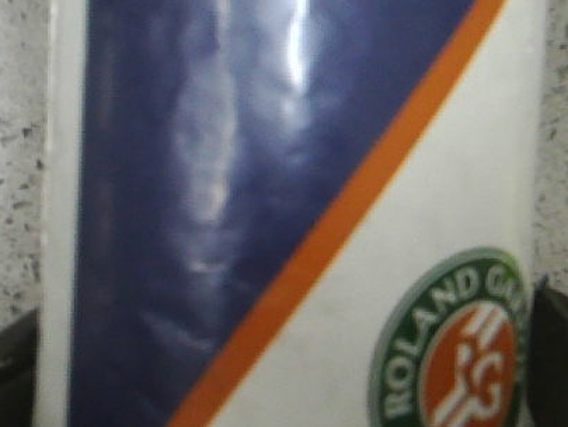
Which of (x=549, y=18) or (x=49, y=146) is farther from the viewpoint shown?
(x=549, y=18)

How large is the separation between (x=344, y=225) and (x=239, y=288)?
1.2cm

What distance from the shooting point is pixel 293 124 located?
0.221 ft

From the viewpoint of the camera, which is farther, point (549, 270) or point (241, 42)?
point (549, 270)

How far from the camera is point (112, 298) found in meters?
0.071

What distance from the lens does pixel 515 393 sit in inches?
3.33

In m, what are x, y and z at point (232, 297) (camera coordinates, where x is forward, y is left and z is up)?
(0.070, 0.005, -0.008)

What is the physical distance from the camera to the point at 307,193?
2.72 inches

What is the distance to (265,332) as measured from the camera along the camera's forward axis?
2.79 inches

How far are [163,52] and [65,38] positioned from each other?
1.3 cm

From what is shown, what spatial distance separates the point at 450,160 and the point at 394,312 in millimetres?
17

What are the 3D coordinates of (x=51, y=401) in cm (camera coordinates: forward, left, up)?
(7.8, 2.6, -2.0)

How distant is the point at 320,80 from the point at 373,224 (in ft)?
0.052

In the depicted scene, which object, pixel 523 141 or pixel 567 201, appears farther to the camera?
pixel 567 201

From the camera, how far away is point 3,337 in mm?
103

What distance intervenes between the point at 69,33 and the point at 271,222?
0.029 m

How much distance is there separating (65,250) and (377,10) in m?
0.041

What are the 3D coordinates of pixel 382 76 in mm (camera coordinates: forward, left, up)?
(69, -10, 14)

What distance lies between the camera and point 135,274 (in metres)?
0.070

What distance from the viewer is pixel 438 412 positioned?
7.8 centimetres

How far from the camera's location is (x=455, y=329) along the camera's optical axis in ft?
0.253
